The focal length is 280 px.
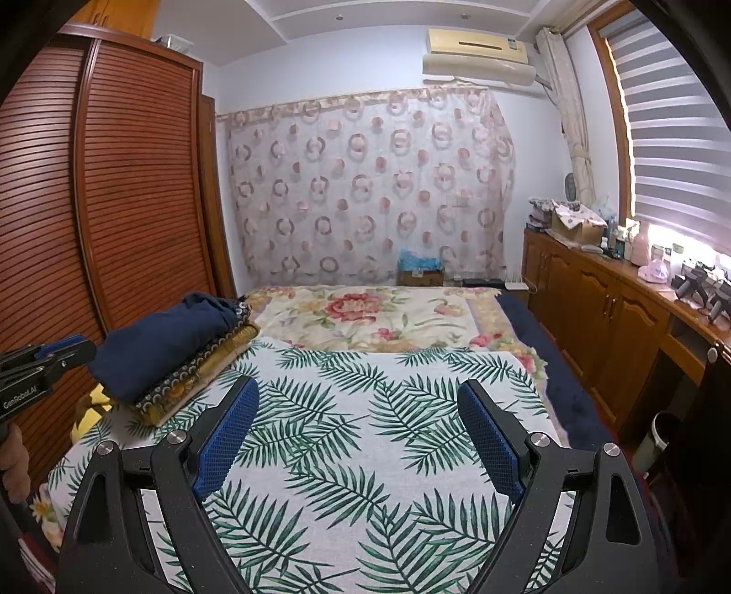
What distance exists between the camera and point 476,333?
39.72 inches

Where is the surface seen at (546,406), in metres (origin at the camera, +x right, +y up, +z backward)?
(0.511, -0.279, -0.597)

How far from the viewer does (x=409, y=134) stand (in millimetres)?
1781

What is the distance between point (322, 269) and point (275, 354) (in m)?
1.821

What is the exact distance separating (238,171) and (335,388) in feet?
7.385

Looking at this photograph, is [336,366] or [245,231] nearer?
[336,366]

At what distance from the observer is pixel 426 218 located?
200.3 cm

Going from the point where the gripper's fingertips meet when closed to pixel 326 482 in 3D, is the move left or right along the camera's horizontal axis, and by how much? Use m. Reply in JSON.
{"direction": "left", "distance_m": 0.031}

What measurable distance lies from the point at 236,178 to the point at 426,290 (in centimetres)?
177.8

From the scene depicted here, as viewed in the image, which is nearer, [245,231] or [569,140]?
[569,140]

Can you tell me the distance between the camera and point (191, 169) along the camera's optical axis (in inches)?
43.39

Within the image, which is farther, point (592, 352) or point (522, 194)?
point (522, 194)

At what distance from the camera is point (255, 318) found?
4.022 feet

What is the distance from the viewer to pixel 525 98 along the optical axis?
1.480 metres

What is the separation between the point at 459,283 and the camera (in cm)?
203.7

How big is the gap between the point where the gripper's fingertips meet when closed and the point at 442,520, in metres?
0.180

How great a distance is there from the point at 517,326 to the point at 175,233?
5.039 ft

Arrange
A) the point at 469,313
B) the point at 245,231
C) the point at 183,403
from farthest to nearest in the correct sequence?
1. the point at 245,231
2. the point at 469,313
3. the point at 183,403

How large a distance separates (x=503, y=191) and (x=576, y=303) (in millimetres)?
1025

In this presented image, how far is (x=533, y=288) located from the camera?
185.2 cm

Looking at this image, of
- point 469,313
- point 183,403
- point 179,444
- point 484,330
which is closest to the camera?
point 179,444

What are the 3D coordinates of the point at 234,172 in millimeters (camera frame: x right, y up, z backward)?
(-1024, 1101, -2022)

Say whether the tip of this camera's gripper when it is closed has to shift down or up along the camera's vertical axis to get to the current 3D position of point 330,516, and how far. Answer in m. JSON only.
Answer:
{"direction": "down", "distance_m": 0.155}

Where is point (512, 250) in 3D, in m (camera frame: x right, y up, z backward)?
(1.248, 0.421, -1.981)

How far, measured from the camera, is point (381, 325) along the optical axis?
45.03 inches

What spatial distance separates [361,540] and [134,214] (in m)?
1.198

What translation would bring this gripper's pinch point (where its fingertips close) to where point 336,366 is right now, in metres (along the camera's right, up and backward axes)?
(-0.032, -0.061, -0.297)
